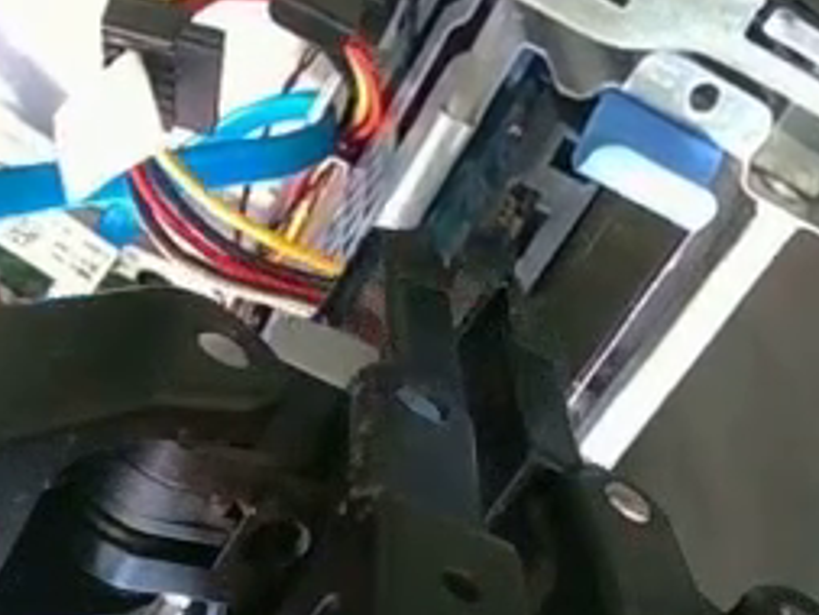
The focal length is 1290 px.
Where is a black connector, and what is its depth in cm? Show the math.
Pixel: (153, 30)
Edge pixels: (104, 55), (223, 67)
Span in pixels = sqrt((223 - 104)**2 + (67 - 55)**2) = 120 px
Actual span ~ 1.5 cm
Depth = focal length * actual span / span in pixels = 1290 * 1.5 / 120 = 16.1 cm
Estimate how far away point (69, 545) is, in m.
0.106
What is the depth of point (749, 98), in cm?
14.1
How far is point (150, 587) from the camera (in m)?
0.108
